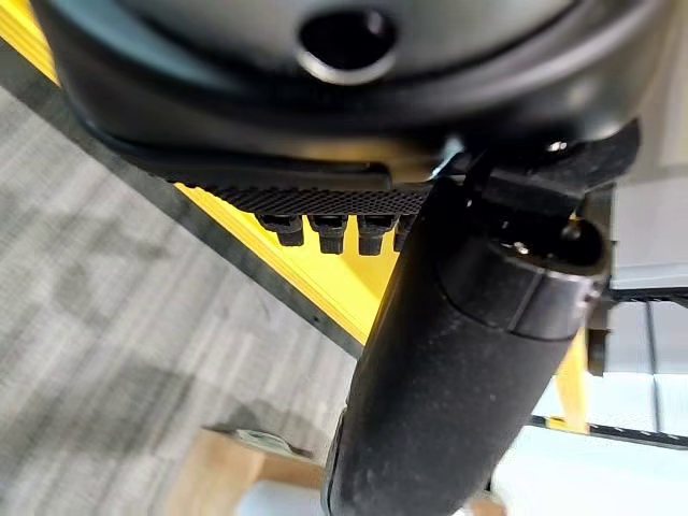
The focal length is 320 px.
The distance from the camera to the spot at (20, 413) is 0.425m.
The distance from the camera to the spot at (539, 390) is 0.073m.
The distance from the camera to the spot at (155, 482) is 0.553m.
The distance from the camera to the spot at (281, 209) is 0.096m.
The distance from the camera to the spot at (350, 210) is 0.094m.
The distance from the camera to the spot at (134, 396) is 0.534m.
